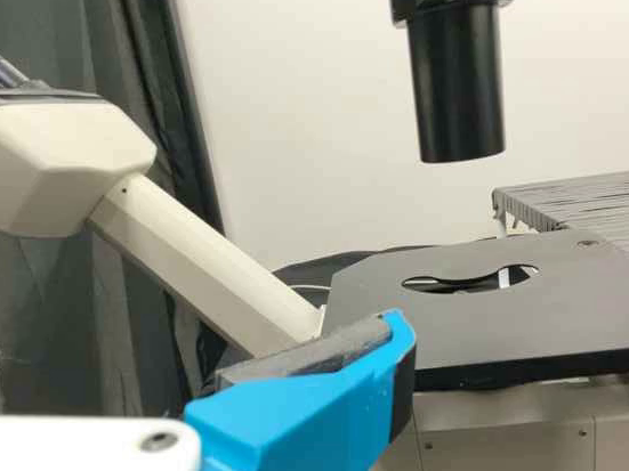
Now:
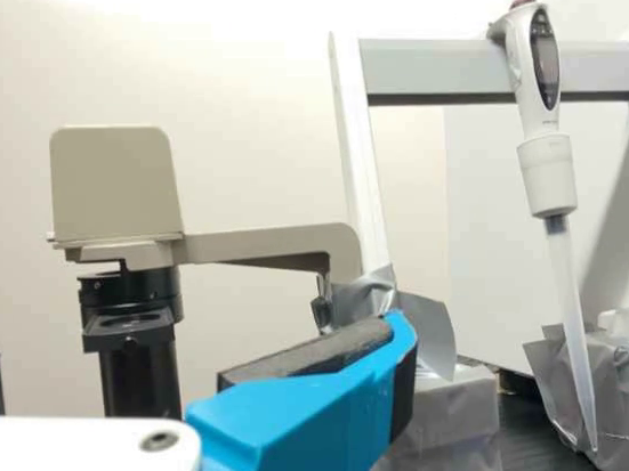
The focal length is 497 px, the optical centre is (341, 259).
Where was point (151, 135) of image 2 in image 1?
out of view
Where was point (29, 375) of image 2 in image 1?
[269, 204]
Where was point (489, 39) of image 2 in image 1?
out of view
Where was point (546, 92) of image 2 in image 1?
out of view
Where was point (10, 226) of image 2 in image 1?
[238, 57]
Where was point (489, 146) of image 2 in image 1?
out of view
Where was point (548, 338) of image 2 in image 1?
out of view
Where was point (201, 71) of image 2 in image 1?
out of view
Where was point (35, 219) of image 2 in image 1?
[259, 48]
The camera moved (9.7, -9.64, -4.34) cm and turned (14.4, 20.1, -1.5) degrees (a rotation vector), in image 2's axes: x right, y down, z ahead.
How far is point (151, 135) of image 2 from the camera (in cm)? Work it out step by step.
Match in image 1: out of view, so can't triangulate
Depth by eye ≈ 30.5 cm
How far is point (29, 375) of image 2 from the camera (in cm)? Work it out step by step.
Match in image 1: (269, 204)
Lens distortion: small
Without the rotation = (269, 204) rotated by (-14.4, -20.1, 1.5) degrees = (71, 327)
Parallax in y = 327 - 375 = -48 px
Pixels from centre = 327 - 259 = 68 px
Depth = (focal length × move down - pixels from centre × move ahead) / parallax = (497 × (-9.64) - 68 × (-4.34)) / (-48) = (-4791.08 - (-295.12)) / (-48) = -4495.96 / (-48) = 93.7 cm
